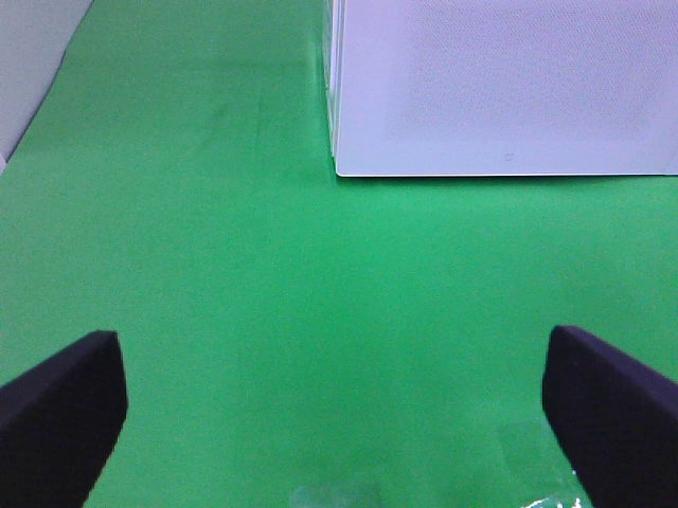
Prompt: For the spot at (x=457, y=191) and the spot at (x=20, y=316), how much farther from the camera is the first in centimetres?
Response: 11.5

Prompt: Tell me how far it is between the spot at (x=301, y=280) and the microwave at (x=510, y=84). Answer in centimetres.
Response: 25.5

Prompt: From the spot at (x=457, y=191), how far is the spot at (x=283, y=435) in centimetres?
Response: 30.1

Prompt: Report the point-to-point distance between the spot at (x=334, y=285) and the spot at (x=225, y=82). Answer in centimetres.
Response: 35.2

